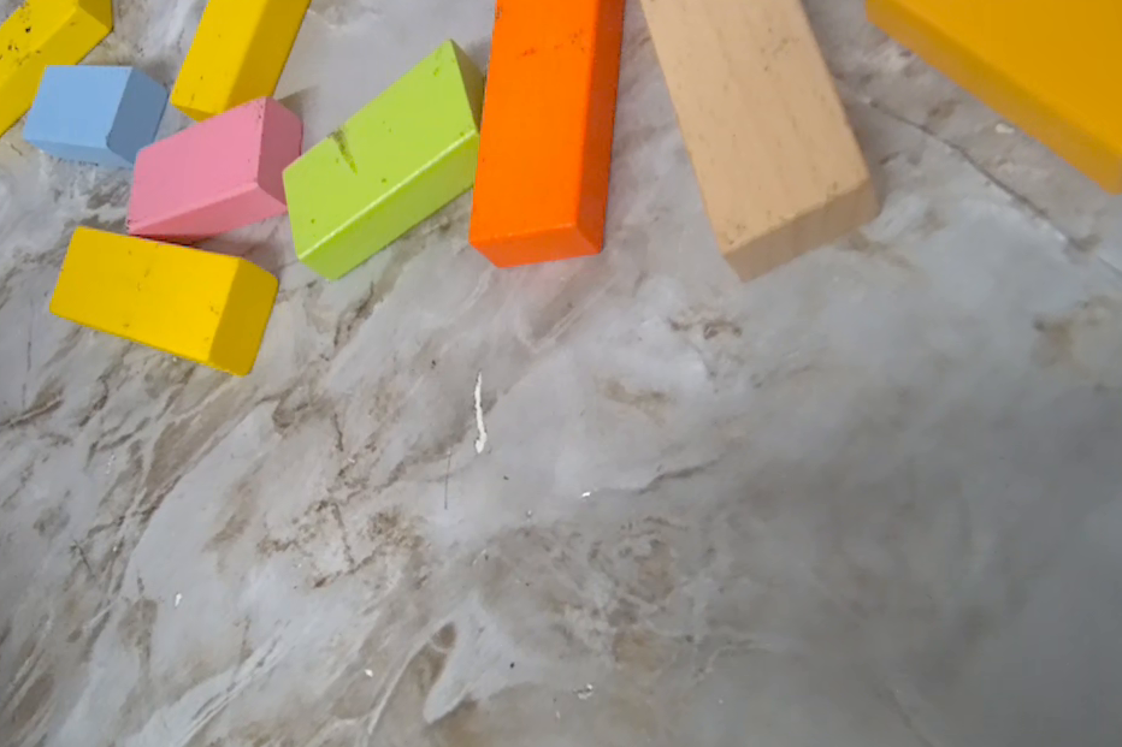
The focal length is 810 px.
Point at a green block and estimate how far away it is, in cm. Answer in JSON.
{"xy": [395, 165], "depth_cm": 20.5}
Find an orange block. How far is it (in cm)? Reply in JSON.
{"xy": [548, 114], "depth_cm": 18.4}
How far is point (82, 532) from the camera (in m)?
0.266
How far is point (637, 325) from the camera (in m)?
0.179
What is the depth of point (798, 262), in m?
0.164
